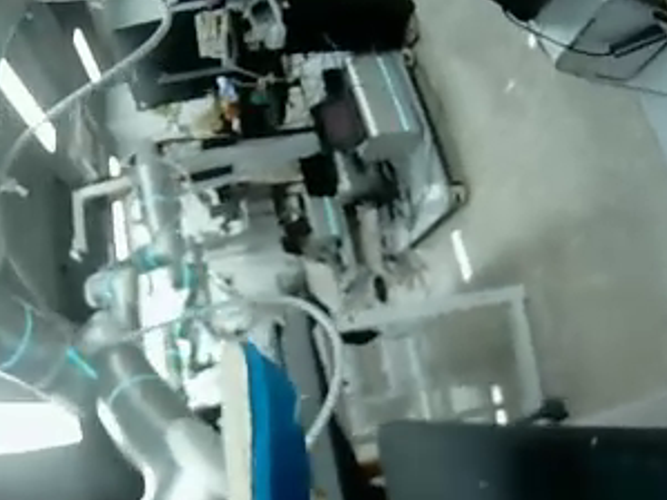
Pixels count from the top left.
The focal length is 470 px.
<question>Okay, the insole @ (271, 476) versus the point at (549, 286): which one's closer to the camera?
A: the point at (549, 286)
B: the insole @ (271, 476)</question>
<answer>B</answer>
<question>From the viewpoint of this shot, is the point at (413, 74) under 1 m away?
A: Yes
B: No</question>
<answer>B</answer>
<question>Work out how far the point at (445, 356) is from the camera's viewpoint.
A: 1.99 m
B: 3.98 m</question>
<answer>A</answer>
<question>How far is the point at (286, 452) from where the picture was taken?
A: 0.18 m
B: 0.36 m
C: 0.09 m
D: 0.04 m</question>
<answer>C</answer>
<question>What depth would a depth sensor at the camera report for the point at (279, 487)?
A: 0.15 m
B: 0.08 m
C: 0.26 m</question>
<answer>B</answer>
